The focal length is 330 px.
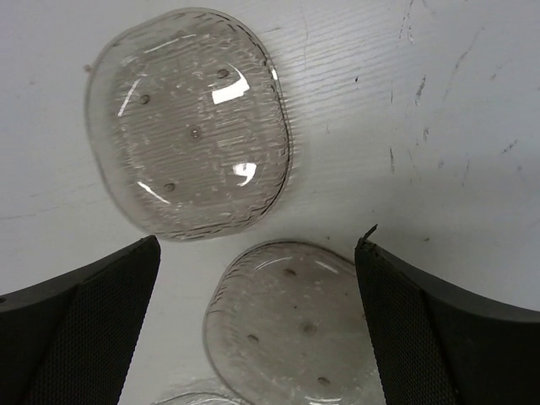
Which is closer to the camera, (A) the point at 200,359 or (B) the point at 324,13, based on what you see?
(B) the point at 324,13

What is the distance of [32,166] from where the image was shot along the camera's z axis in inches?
10.89

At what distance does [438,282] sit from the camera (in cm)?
9.2

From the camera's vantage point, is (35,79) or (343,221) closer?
(343,221)

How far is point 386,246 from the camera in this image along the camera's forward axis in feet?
0.711

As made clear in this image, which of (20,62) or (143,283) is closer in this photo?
(143,283)

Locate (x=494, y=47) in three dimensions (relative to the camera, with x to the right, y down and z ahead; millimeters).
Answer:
(122, -87, 177)

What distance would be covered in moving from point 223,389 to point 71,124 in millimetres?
249

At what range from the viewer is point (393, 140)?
7.91 inches

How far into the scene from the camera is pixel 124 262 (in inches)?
4.43

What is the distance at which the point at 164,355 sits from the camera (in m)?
0.287

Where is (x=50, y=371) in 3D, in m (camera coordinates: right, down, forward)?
(-0.051, 0.038, 0.075)

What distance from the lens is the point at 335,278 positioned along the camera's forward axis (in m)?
0.230

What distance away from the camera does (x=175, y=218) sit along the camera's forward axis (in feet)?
0.827

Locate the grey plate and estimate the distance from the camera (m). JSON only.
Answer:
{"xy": [190, 122], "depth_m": 0.231}

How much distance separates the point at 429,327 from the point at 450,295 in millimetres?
10

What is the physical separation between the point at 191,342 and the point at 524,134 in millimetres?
276

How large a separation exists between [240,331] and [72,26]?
0.260m
